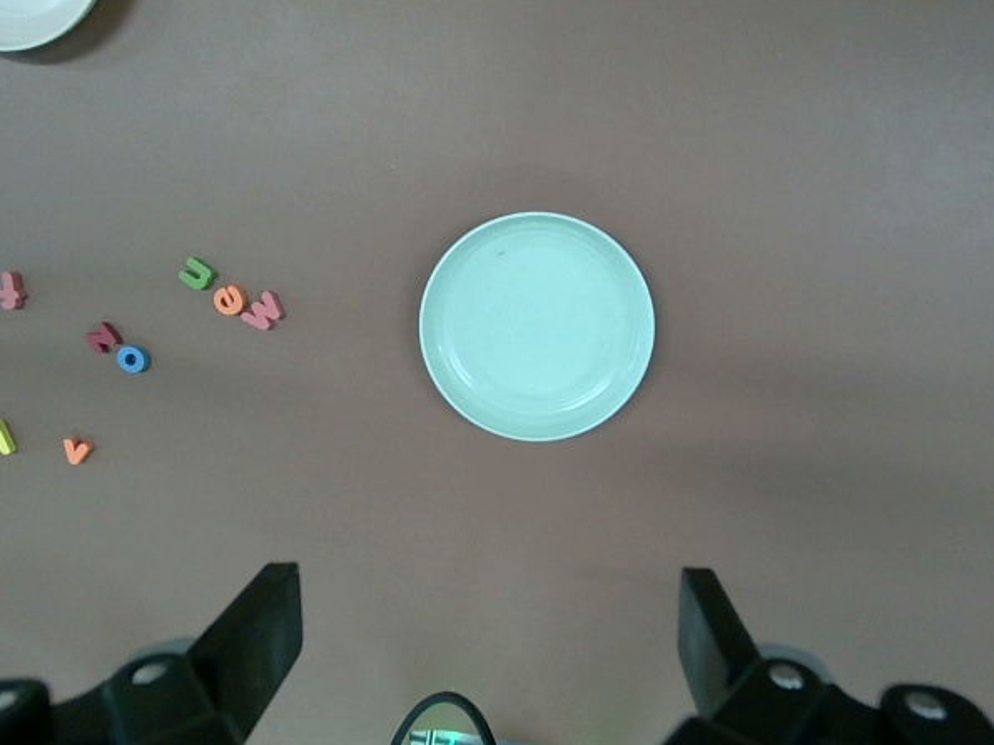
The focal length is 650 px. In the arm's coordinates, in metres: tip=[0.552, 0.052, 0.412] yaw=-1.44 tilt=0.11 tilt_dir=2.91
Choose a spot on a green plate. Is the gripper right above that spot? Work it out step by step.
Green plate: pixel (537, 326)
Spot straight below the gripper: (539, 314)
Gap right in the image ≈ -0.002 m
Gap up in the image ≈ -0.011 m
Image right, in the arm's axes = (cos(yaw), sin(yaw)) = (cos(-1.44), sin(-1.44)) = (0.130, -0.991)
Image up, in the arm's axes = (-sin(yaw), cos(yaw)) = (0.991, 0.130)
Move = gap right × image right + gap up × image up = -0.002 × (0.130, -0.991) + (-0.011) × (0.991, 0.130) = (-0.011, 0.001) m
Target = tip + move = (0.552, 0.052) + (-0.011, 0.001) = (0.541, 0.053) m
Length of the move = √((-0.011)² + 0.001²) = 0.011 m
Lined up (within 0.02 m)? 0.011 < 0.02, so yes
